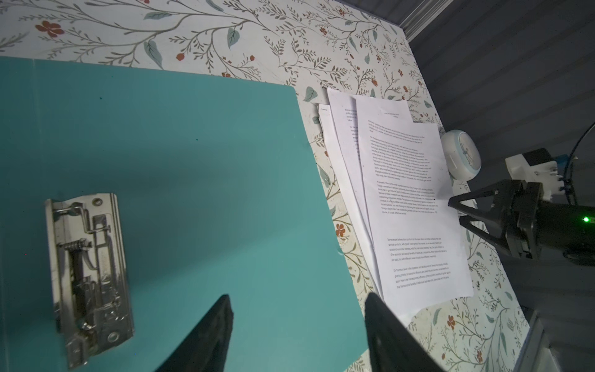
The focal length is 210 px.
Input: Suppose the metal clip was accidentally set down in the page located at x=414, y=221's spot. To return it, should it go left or right in this view?
Output: left
Input: For a viewer looking at a mirror reflection of this photo, which item sits on the left-hand side, the metal clip or the page?
Output: the page
Input: First claim: the metal clip is not nearer the camera than the page. Second claim: the page is not nearer the camera than the metal clip. Which is accurate, the first claim or the second claim?
Output: the second claim
